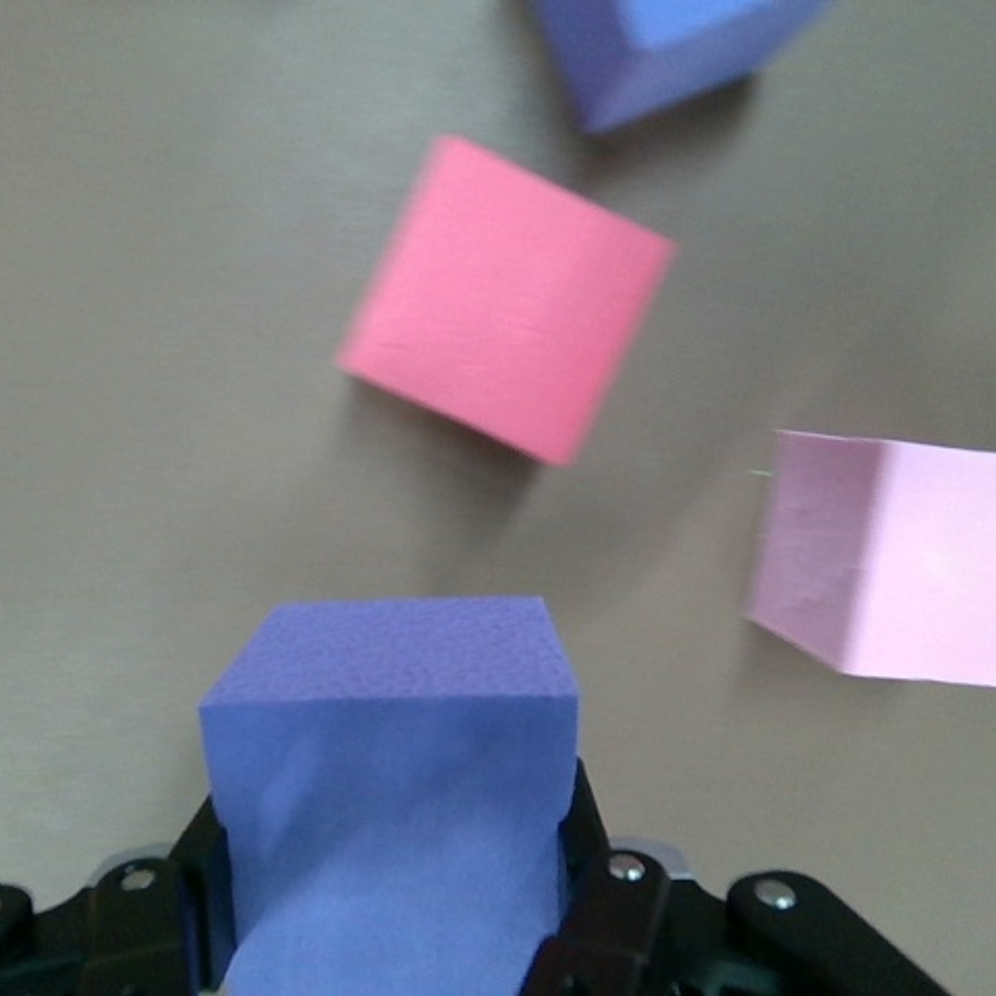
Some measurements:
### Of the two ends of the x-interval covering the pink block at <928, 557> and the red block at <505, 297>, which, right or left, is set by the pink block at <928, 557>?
Right

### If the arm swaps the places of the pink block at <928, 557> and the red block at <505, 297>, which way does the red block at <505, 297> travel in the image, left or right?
Right

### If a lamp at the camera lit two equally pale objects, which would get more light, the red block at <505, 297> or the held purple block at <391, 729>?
The held purple block

